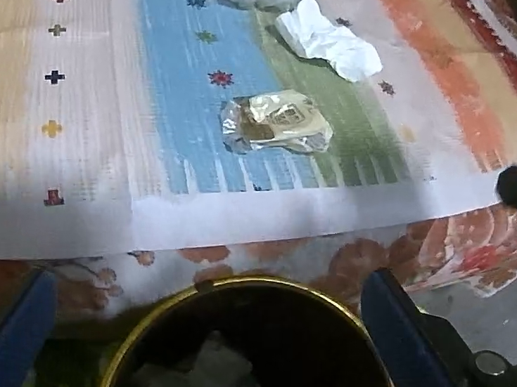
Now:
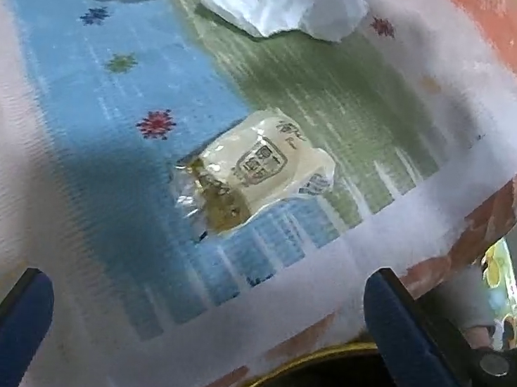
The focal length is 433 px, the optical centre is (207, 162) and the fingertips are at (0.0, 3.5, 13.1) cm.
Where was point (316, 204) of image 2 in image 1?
[309, 163]
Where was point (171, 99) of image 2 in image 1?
[234, 69]
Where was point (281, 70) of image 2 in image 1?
[309, 83]
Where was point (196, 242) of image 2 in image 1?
[226, 150]
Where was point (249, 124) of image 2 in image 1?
[285, 94]
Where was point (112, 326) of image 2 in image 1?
[152, 175]
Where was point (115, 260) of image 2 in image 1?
[169, 140]
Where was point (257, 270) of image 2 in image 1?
[261, 182]
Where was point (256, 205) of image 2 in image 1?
[278, 134]
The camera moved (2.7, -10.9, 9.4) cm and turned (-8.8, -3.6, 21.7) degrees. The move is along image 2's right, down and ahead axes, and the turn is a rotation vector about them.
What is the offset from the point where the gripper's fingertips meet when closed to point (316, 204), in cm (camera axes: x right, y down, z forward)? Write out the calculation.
Same point in image 1: (309, 163)
Lens distortion: small
With the camera's turn undone = (309, 163) rotated by (8.8, 3.6, -21.7) degrees = (320, 52)
Shift in y = 52 - 204 = -152 px
Pixels from centre = 52 - 162 = -110 px
Depth = (focal length * move down - pixels from centre * move ahead) / shift = (433 * (-10.9) - (-110) * 9.4) / (-152) = (-4719.7 - (-1034)) / (-152) = -3685.7 / (-152) = 24.2 cm
Right of the camera: about 6.3 cm
Down from the camera: about 2.4 cm
Offset = (right, down, depth) - fingertips = (6.3, 2.4, 24.2) - (0.0, 3.5, 13.1) = (6.3, -1.1, 11.1) cm
Between the fingers? no
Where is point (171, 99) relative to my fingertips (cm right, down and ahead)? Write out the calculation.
Same point in image 1: (234, 69)
Lens distortion: small
With the camera's turn undone = (234, 69) rotated by (8.8, 3.6, -21.7) degrees = (212, -11)
Shift in y = -11 - 99 = -110 px
Pixels from centre = -11 - 162 = -173 px
Depth = (focal length * move down - pixels from centre * move ahead) / shift = (433 * (-10.9) - (-173) * 9.4) / (-110) = (-4719.7 - (-1626.2)) / (-110) = -3093.5 / (-110) = 28.1 cm
Right of the camera = (x - centre x) * depth / focal length = (171 - 207) * 28.1 / 433 = -2.3 cm
Down from the camera = (y - centre y) * depth / focal length = (99 - 162) * 28.1 / 433 = -4.1 cm
Offset = (right, down, depth) - fingertips = (-2.3, -4.1, 28.1) - (0.0, 3.5, 13.1) = (-2.3, -7.6, 15.0) cm
Between the fingers? no
